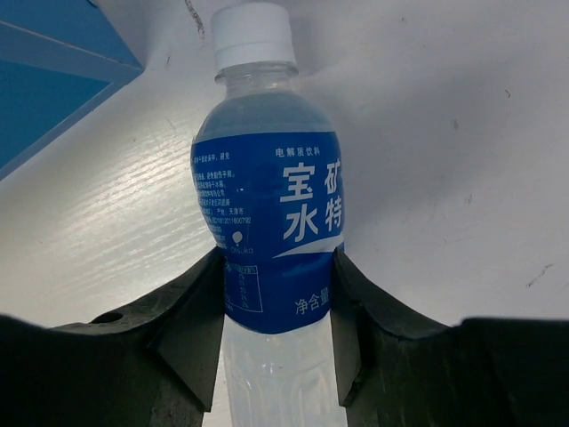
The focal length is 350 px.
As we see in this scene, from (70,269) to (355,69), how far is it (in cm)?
18.0

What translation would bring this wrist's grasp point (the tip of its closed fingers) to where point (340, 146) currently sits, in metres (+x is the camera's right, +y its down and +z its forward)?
(0.030, -0.051, 0.025)

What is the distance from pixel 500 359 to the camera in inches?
1.24

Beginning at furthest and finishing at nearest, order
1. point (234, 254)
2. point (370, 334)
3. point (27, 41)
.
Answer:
point (234, 254) → point (27, 41) → point (370, 334)

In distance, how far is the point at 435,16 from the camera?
0.159 m

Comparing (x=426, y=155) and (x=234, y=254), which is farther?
(x=426, y=155)

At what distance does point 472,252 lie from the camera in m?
0.192

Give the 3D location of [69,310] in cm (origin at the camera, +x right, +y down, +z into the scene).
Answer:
(-12.5, 5.5, 19.4)

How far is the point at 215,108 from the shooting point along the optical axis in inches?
5.04

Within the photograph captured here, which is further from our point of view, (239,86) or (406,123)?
(406,123)

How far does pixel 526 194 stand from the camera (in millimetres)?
184

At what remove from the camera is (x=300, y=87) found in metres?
0.165

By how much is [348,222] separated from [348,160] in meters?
0.033

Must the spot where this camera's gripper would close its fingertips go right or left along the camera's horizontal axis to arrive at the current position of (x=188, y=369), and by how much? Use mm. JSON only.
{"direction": "left", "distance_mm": 21}

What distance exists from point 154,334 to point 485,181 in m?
0.175

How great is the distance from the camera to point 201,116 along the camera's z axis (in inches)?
6.61

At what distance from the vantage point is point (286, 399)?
0.215 metres

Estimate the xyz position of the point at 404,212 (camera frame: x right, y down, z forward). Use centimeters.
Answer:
(5.9, 0.0, 18.4)

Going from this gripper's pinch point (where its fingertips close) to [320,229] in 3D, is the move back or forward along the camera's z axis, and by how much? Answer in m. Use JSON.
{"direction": "back", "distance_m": 0.023}

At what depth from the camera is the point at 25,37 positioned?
0.299ft

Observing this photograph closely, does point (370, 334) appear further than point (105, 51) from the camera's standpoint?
No

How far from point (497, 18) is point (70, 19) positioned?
0.177m

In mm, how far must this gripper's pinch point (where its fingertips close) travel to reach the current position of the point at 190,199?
60

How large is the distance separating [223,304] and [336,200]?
0.189 ft

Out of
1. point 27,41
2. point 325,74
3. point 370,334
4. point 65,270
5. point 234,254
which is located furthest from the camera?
point 65,270

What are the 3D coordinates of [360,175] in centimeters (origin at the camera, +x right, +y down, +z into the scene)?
(3.5, -1.8, 17.8)

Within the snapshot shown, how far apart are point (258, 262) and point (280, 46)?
0.079 metres
